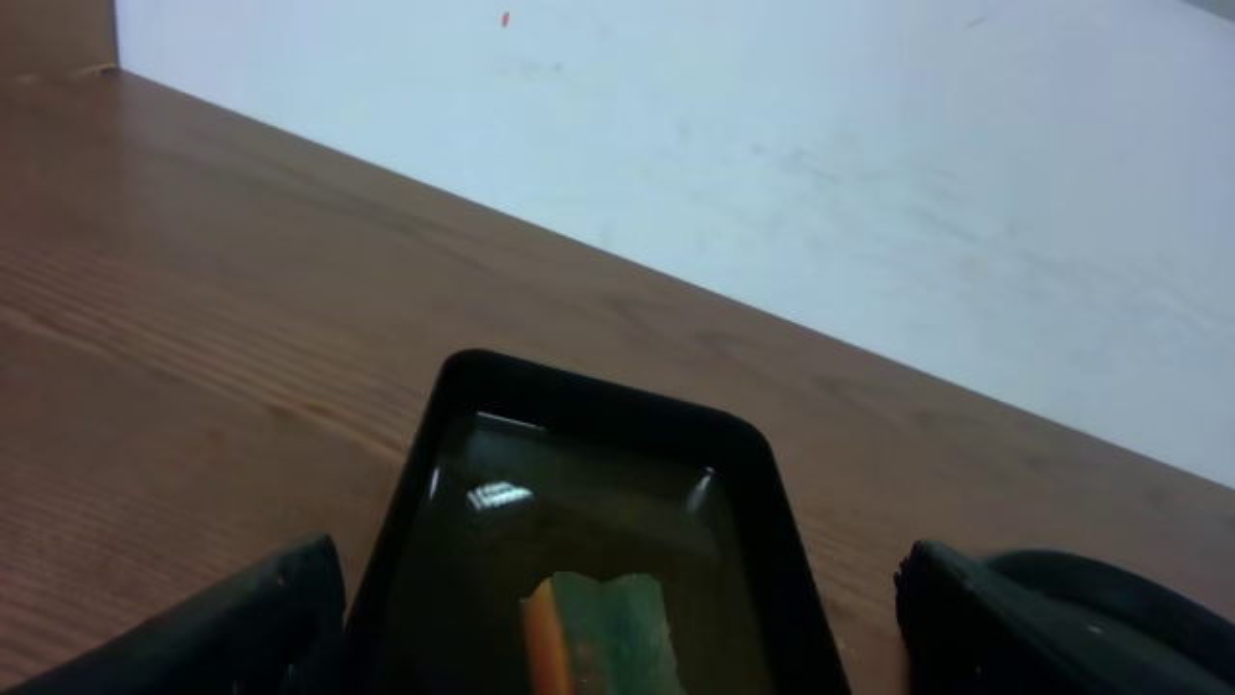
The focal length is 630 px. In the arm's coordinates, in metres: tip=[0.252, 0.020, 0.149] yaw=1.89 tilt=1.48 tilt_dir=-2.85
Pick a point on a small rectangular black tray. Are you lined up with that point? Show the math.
Small rectangular black tray: pixel (576, 473)
Going straight down, the gripper lands: below the picture
Gap right in the picture ≈ 0.030 m
Gap up in the picture ≈ 0.196 m
Picture right, in the arm's axes = (cos(yaw), sin(yaw)) = (cos(1.89), sin(1.89)) = (-0.314, 0.949)
Picture up, in the arm's axes = (-sin(yaw), cos(yaw)) = (-0.949, -0.314)
Move = gap right × picture right + gap up × picture up = 0.030 × (-0.314, 0.949) + 0.196 × (-0.949, -0.314) = (-0.195, -0.033) m
Goal = tip + move = (0.252, 0.020) + (-0.195, -0.033) = (0.057, -0.013) m
Length of the move = √((-0.195)² + (-0.033)²) = 0.198 m
Lined up (within 0.02 m)? 0.198 ≥ 0.02, so no
